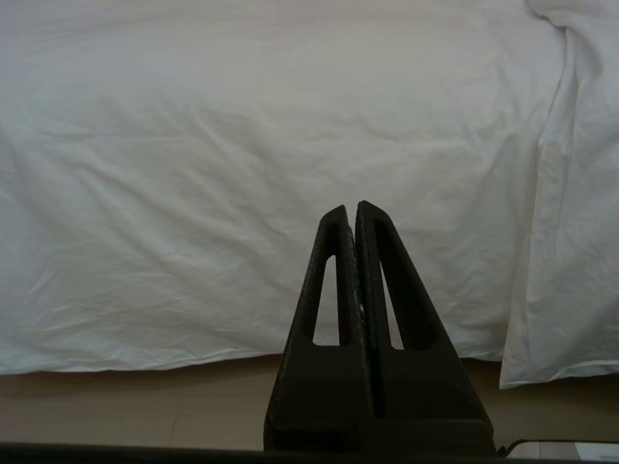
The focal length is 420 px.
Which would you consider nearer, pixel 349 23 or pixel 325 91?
pixel 325 91

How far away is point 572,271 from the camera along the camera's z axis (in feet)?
1.638

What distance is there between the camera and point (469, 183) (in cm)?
52.4

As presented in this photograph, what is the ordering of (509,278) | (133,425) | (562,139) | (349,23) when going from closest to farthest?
(562,139), (509,278), (349,23), (133,425)

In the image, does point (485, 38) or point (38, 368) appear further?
point (38, 368)

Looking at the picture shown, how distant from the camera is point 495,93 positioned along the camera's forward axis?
514mm

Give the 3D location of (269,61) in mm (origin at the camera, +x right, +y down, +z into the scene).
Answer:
(-52, -221, 548)

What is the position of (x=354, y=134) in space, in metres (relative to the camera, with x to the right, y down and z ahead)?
(0.056, -0.120, 0.520)

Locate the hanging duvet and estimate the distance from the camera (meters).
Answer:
[212,194], 0.542 meters

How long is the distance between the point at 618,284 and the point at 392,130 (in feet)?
1.048

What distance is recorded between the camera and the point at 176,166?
1.753 feet

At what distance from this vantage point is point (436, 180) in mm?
523

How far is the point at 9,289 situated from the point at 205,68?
1.333ft

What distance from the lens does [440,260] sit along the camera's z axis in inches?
22.08

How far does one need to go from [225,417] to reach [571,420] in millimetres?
640

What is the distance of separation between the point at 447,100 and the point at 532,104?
0.333ft

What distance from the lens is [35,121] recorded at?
20.80 inches

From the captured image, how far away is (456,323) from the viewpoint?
0.614 metres
